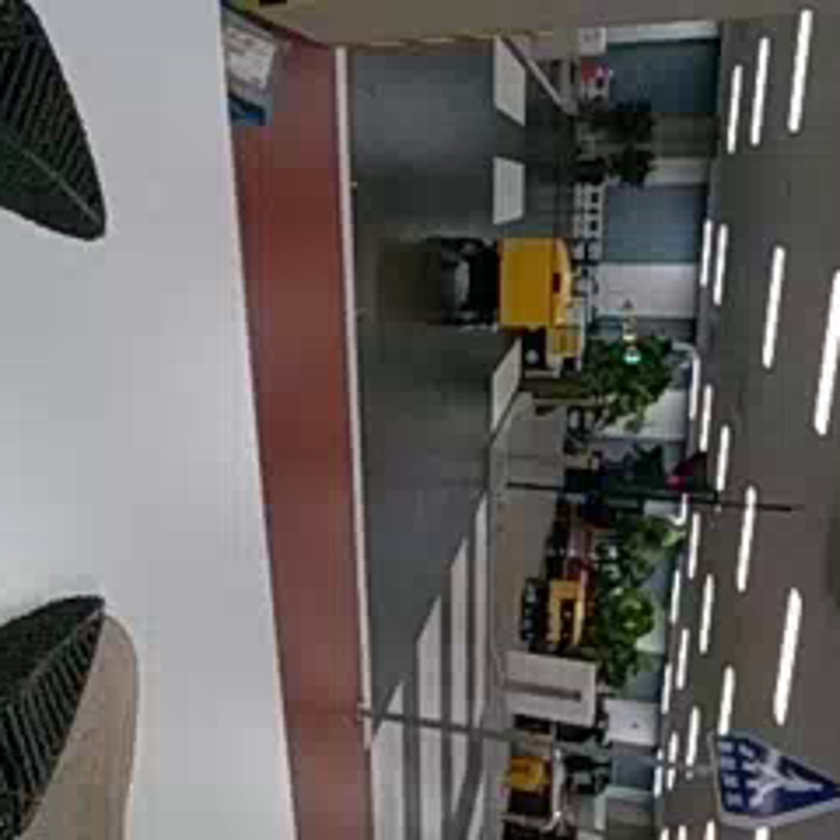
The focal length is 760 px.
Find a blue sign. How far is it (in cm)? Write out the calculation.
Pixel: (778, 792)
Endpoints: (715, 780), (831, 780)
Span in the image = 831 - 715 = 116 px
Physical span ≈ 42.6 cm
Distance from the camera = focal length · physical span / span in the image = 760 · 42.6 / 116 = 279.1 cm
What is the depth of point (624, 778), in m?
11.994
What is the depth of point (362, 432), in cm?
354.1
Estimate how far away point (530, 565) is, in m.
9.631
